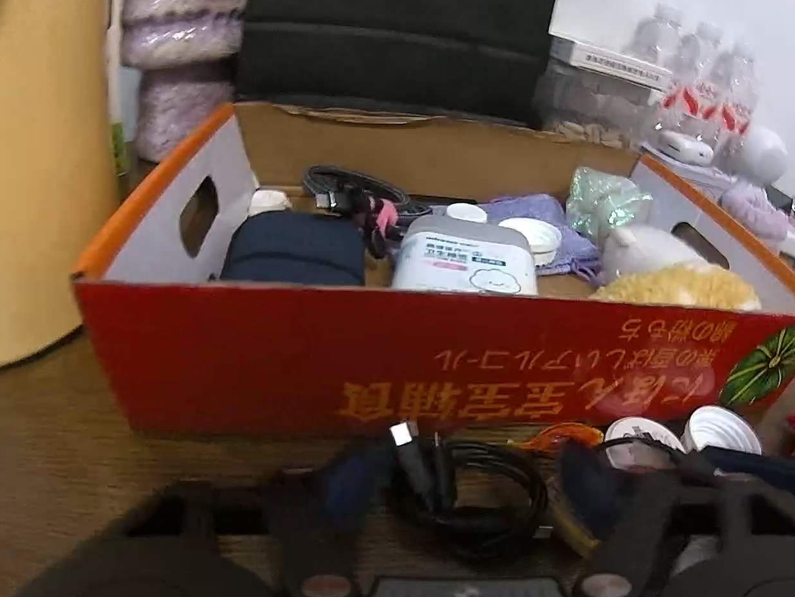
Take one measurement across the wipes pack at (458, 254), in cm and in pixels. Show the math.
Physical span ≈ 5.9 cm
Edge pixels: (399, 252), (532, 258)
Span in pixels = √((532 − 399)² + (258 − 252)²) = 133 px
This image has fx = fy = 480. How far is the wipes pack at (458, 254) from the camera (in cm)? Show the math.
Distance from the camera = focal length × physical span / span in pixels = 480 × 5.9 / 133 = 21.3 cm
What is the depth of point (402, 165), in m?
0.329
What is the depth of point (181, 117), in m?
0.331
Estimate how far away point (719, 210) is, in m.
0.283
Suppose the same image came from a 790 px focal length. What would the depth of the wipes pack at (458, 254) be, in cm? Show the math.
Distance from the camera = focal length × physical span / span in pixels = 790 × 5.9 / 133 = 35.0 cm
